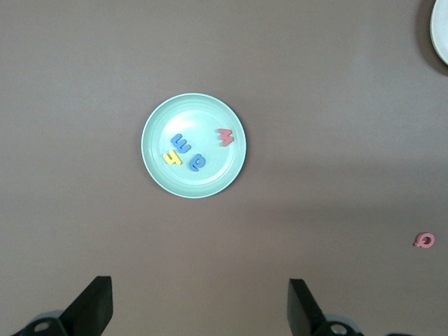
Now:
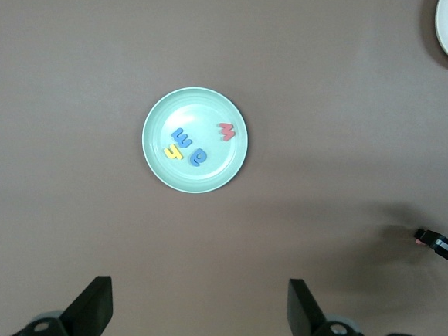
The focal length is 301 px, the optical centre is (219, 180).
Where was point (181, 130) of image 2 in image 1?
[180, 135]
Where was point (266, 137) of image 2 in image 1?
[265, 142]
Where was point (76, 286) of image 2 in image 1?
[75, 291]
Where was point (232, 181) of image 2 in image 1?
[231, 186]
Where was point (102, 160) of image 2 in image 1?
[101, 165]
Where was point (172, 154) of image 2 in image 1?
[171, 160]
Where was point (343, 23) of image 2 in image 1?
[340, 30]
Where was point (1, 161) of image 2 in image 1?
[0, 166]
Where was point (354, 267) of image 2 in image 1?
[353, 272]
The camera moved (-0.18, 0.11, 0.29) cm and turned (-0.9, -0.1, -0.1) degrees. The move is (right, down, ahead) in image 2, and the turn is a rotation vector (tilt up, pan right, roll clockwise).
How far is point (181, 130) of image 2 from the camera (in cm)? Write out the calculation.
In image 1: (180, 135)
Lens distortion: small
Without the rotation = (180, 135) rotated by (0.9, 0.1, 0.1) degrees = (181, 130)
Parallax in x = 181 - 181 = 0 px, too small to triangulate
Estimated depth ~ 57.7 cm
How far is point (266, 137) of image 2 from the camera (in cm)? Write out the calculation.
In image 1: (265, 142)
Lens distortion: small
Without the rotation = (265, 142) rotated by (0.9, 0.1, 0.1) degrees = (266, 137)
Parallax in x = 266 - 266 = 0 px, too small to triangulate
Estimated depth ~ 58.9 cm
